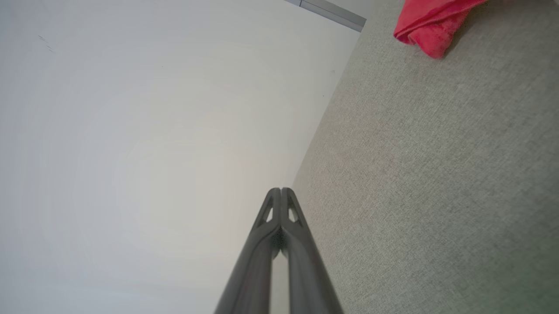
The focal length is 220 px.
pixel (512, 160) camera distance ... 109 mm
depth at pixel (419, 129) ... 169 mm
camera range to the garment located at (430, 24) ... 154 mm
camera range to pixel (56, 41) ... 462 mm
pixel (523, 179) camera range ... 103 mm
